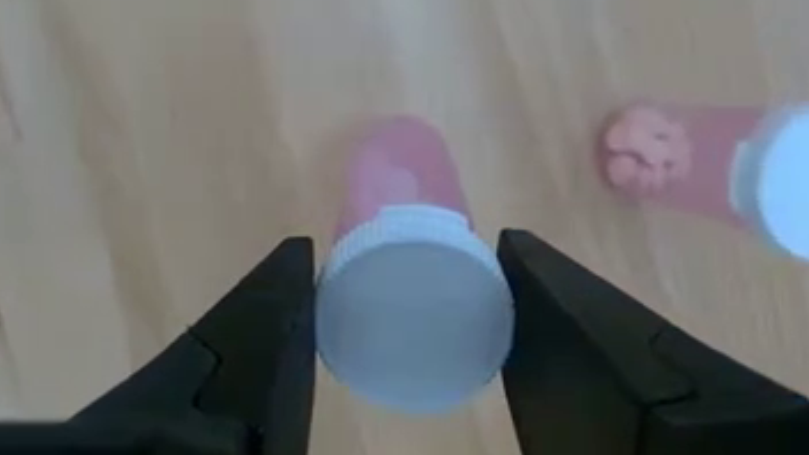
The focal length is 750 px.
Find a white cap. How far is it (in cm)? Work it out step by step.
Location: (412, 288)
Edges: (414, 205), (414, 412)
Apparent span = 412 − 205 = 207 px
True span ≈ 2.6 cm
Distance from the camera = focal length × true span ÷ apparent span = 750 × 2.6 ÷ 207 = 9.4 cm
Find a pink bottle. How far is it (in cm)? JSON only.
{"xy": [789, 171], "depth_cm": 12.2}
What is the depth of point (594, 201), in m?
0.184
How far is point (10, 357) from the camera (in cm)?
31.6
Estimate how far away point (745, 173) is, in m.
0.125
